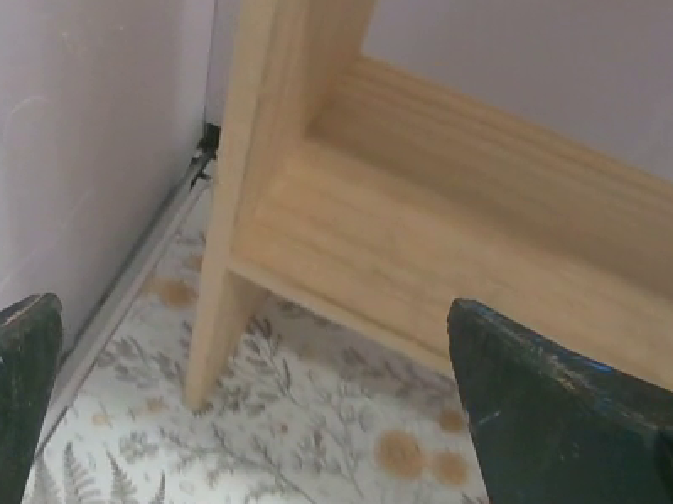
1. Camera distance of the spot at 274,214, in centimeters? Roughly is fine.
36 cm
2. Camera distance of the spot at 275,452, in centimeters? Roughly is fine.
50 cm
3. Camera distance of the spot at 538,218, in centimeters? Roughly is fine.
40 cm
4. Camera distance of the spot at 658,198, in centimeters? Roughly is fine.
44 cm
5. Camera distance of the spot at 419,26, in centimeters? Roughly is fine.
53 cm
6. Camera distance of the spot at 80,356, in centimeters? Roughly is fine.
51 cm
